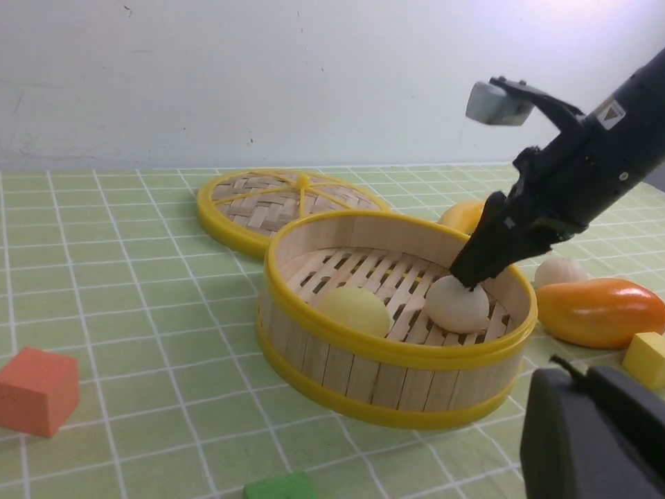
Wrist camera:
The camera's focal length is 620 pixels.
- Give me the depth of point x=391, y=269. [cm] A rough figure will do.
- 58 cm
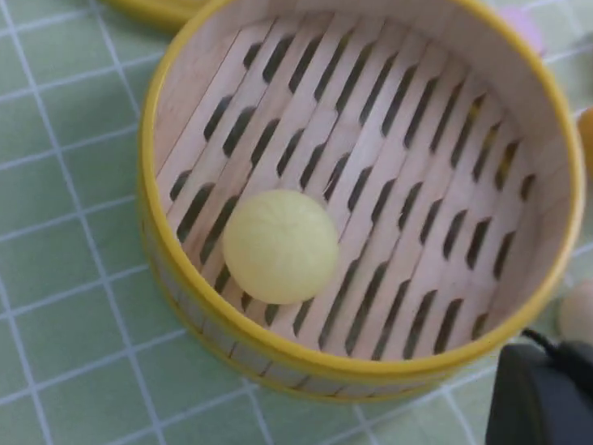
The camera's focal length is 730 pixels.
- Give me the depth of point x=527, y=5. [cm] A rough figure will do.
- 49 cm
